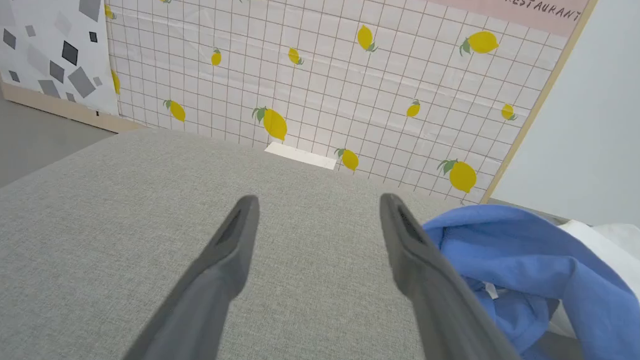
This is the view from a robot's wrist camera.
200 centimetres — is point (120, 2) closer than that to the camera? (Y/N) Y
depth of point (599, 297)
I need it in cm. approx. 19.4 centimetres
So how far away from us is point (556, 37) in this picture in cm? approx. 74.1 centimetres
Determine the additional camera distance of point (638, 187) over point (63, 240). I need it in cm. approx. 81.3 centimetres
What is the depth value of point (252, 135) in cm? approx. 102.0 centimetres
